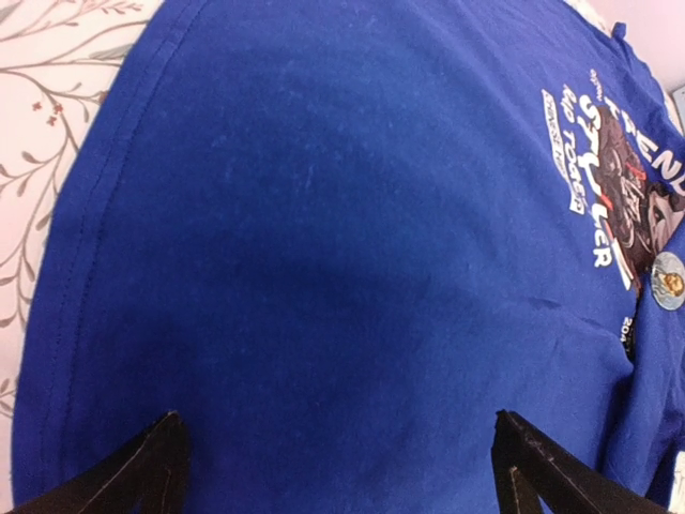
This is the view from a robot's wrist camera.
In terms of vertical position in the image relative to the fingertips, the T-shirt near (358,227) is further up.
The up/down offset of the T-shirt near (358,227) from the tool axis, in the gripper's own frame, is 4.0 cm up.
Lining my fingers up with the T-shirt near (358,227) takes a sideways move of 0.6 cm to the right.
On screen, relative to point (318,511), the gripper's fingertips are higher.
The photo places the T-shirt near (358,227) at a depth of 12.7 cm.
